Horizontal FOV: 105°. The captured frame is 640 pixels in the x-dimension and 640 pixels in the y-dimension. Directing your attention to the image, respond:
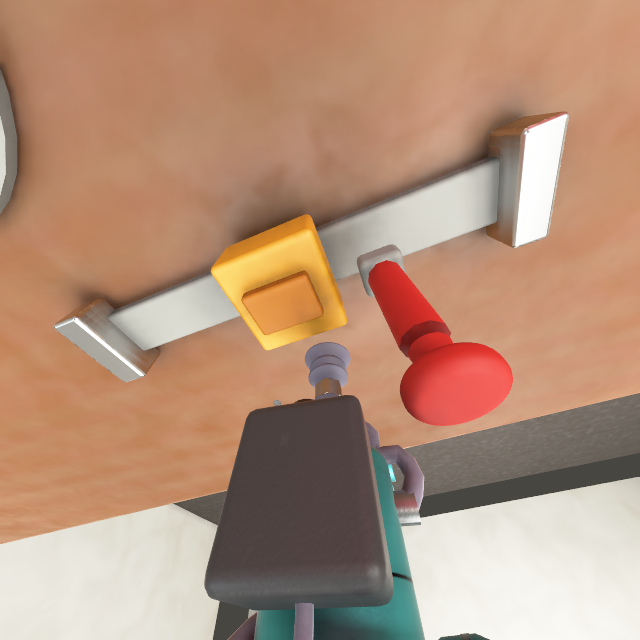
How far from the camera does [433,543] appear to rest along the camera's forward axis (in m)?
3.110

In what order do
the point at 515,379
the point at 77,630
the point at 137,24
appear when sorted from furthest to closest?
the point at 77,630 > the point at 515,379 > the point at 137,24

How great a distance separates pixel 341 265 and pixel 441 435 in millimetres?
276

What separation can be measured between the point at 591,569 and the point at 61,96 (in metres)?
4.678

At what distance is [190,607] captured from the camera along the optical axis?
244.5 cm

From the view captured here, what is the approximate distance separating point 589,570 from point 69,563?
4.741 metres

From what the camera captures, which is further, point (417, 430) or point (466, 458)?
point (466, 458)

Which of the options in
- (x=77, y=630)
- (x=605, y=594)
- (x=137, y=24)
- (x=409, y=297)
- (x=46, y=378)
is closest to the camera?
(x=409, y=297)

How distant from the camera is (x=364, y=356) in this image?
22.3 centimetres

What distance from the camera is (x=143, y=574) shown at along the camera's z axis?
7.086ft

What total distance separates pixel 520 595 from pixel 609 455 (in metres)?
1.741

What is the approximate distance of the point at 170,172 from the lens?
0.134m

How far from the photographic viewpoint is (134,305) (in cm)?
16.9

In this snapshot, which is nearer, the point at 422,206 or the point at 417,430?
the point at 422,206

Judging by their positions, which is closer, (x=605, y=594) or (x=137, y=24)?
(x=137, y=24)

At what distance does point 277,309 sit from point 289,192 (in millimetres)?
71

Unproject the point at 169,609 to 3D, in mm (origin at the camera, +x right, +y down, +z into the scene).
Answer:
(-1388, 2669, 2263)

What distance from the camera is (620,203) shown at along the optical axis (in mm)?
157

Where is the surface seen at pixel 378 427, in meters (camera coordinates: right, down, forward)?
(0.070, 0.128, 0.293)

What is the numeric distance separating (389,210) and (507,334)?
166 mm

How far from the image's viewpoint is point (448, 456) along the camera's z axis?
2.347m

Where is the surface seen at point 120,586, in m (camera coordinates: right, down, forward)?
(-1.613, 2.154, 1.984)

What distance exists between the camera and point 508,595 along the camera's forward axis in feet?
8.573
